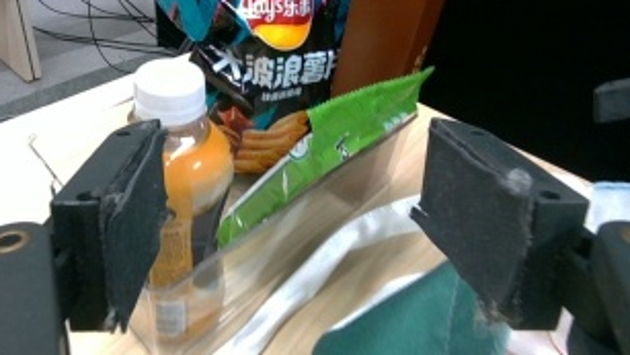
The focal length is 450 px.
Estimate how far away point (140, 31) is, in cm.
206.6
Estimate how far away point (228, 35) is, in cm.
29.3
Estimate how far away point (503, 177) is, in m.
0.075
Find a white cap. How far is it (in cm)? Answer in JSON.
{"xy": [169, 79], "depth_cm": 18.6}
